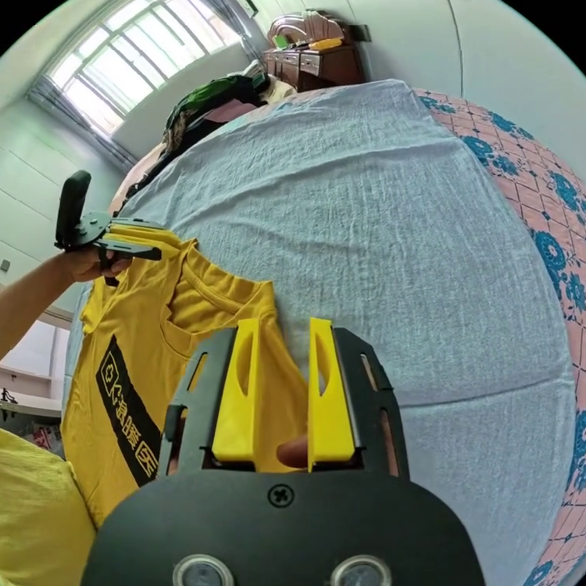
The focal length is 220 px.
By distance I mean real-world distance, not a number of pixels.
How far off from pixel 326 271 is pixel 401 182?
151 millimetres

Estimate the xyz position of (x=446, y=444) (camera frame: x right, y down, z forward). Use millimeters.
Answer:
(123, 111, 117)

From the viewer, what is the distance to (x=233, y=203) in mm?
331

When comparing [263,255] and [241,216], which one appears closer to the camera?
[263,255]

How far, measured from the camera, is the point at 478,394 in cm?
12.4

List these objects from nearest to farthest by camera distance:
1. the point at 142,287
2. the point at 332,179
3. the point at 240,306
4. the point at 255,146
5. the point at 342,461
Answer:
the point at 342,461 < the point at 240,306 < the point at 332,179 < the point at 142,287 < the point at 255,146

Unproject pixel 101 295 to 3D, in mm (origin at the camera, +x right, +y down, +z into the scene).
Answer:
(-489, -14, 434)

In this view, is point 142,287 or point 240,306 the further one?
point 142,287

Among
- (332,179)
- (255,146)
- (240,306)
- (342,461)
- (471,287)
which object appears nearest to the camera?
(342,461)

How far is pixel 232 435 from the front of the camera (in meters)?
0.06

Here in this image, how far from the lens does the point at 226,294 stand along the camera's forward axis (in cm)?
25.2

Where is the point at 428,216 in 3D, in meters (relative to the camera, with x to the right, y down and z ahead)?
(0.142, -0.086, 0.202)

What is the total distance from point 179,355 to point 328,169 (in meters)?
0.32

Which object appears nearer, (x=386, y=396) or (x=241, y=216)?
(x=386, y=396)

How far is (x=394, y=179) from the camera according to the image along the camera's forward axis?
239 mm

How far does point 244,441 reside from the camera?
0.179 feet

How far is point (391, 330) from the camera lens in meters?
0.17

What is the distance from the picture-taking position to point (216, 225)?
32.6 centimetres

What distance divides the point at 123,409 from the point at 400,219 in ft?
1.54

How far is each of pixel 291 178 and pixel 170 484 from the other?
0.35 metres

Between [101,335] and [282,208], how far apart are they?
1.529ft

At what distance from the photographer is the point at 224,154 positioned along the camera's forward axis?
433 millimetres

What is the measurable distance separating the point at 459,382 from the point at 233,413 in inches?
6.78
